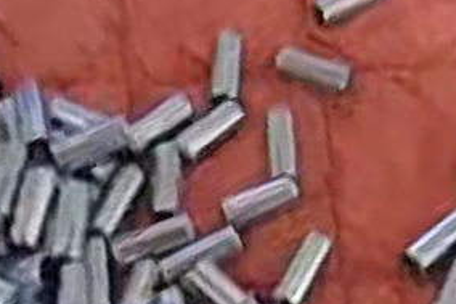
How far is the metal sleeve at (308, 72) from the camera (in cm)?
54.4
